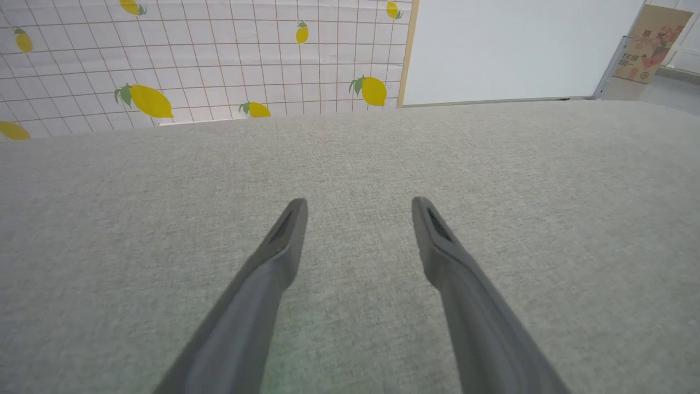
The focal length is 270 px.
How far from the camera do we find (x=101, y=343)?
0.330 feet

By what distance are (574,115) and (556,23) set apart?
0.997 meters

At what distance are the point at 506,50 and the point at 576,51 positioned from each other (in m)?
0.353

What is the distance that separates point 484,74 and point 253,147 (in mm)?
1116

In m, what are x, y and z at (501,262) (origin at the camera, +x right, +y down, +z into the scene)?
(0.081, 0.040, 0.140)

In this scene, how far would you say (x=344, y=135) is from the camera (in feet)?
0.850

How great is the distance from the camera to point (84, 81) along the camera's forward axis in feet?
1.979

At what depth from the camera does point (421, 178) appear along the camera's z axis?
204 mm

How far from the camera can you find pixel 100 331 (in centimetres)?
10.4

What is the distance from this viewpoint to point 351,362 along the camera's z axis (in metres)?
0.101

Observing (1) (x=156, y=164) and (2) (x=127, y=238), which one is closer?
(2) (x=127, y=238)

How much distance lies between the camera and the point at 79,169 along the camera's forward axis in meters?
0.195

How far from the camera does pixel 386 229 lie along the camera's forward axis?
6.22 inches

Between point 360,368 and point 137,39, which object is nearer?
point 360,368

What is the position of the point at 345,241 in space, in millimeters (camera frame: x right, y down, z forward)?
(-1, 30, 150)

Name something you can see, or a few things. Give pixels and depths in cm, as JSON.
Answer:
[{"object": "lemon-patterned wall", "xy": [141, 102], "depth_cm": 66.5}]

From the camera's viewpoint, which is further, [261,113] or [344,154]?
[261,113]

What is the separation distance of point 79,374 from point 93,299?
0.031m
